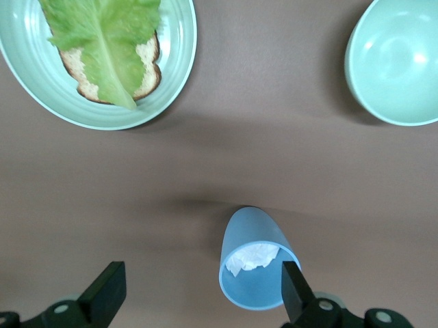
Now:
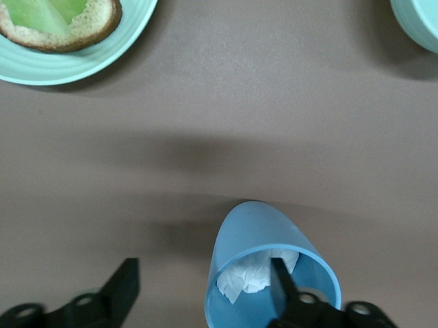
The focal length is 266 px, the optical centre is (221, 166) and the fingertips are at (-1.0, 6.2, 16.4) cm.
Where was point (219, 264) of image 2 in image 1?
[227, 252]
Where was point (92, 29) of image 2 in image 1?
[142, 91]
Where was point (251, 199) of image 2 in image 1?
[250, 206]
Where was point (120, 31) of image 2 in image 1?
[159, 89]
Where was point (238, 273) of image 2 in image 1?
[239, 257]
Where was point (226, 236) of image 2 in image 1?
[231, 233]
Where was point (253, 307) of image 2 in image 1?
[249, 279]
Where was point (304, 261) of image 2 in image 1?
[283, 250]
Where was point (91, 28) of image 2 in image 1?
[141, 90]
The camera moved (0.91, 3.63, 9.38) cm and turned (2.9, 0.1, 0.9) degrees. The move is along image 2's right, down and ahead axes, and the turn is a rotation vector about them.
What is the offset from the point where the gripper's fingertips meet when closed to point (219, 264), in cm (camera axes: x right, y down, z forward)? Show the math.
Match in image 1: (227, 252)
Lens distortion: small, but the point shifts too little to triangulate reliably
Estimated depth ≈ 15.2 cm
Right of the camera = (x − centre x) × depth ÷ focal length = (219 − 221) × 15.2 ÷ 266 = -0.1 cm
Down from the camera = (y − centre y) × depth ÷ focal length = (264 − 166) × 15.2 ÷ 266 = 5.6 cm
Offset = (right, down, depth) − fingertips = (-0.1, 5.6, 15.2) − (-1.0, 6.2, 16.4) = (0.9, -0.6, -1.2) cm
Between the fingers? yes
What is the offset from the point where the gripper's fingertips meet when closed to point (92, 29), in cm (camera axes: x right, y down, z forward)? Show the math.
Match in image 1: (142, 91)
Lens distortion: small
Without the rotation = (142, 91) rotated by (-2.9, -0.1, -0.9) degrees = (141, 107)
Disparity in y = 107 − 29 = 78 px
Pixels from centre = 107 − 166 = -59 px
Depth = (focal length × move down − pixels from centre × move ahead) ÷ disparity = (266 × 3.63 − (-59) × 9.38) ÷ 78 = (965.58 − (-553.42)) ÷ 78 = 1519 ÷ 78 = 19.5 cm
Right of the camera ≈ -9.5 cm
Down from the camera ≈ -10.3 cm
Offset = (right, down, depth) − fingertips = (-9.5, -10.3, 19.5) − (-1.0, 6.2, 16.4) = (-8.5, -16.5, 3.1) cm
Between the fingers? no
